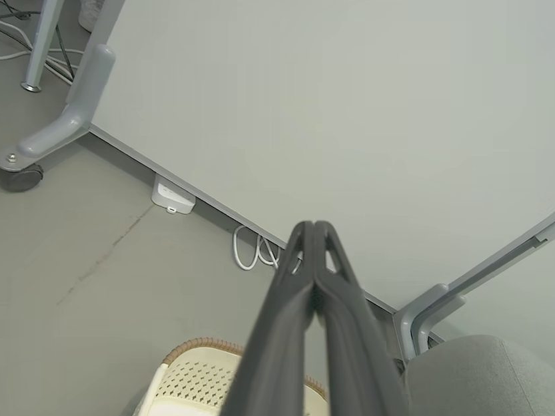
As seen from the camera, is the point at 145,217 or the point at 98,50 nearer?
the point at 98,50

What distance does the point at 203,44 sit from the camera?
607mm

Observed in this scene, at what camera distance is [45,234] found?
1.969 ft

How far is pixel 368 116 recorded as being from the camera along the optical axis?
630mm

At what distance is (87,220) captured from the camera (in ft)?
2.176

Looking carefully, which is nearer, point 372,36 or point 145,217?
point 372,36

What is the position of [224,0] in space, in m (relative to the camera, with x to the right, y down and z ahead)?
(-0.089, -0.353, 0.562)

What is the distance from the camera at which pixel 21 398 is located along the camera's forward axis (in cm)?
43.4

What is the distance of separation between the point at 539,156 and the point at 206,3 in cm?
71.6

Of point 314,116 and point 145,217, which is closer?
point 314,116

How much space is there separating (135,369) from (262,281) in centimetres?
34.5

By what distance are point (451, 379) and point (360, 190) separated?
0.425 m

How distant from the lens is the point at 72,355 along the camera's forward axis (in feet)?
1.636

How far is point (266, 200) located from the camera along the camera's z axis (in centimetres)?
77.3

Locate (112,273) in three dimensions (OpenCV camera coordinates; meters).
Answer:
(-0.293, 0.117, 0.620)

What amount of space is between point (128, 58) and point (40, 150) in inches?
8.99

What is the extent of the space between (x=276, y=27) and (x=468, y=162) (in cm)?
46.8

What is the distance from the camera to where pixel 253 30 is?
1.906 feet

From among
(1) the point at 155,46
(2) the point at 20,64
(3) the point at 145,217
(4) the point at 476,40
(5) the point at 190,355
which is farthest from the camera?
(2) the point at 20,64

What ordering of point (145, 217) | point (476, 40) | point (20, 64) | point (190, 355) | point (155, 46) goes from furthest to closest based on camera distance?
point (20, 64)
point (145, 217)
point (155, 46)
point (476, 40)
point (190, 355)

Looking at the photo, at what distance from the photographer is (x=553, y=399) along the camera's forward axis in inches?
19.28

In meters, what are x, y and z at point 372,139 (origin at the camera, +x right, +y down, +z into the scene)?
(0.194, -0.142, 0.654)

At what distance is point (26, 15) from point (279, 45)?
834 millimetres
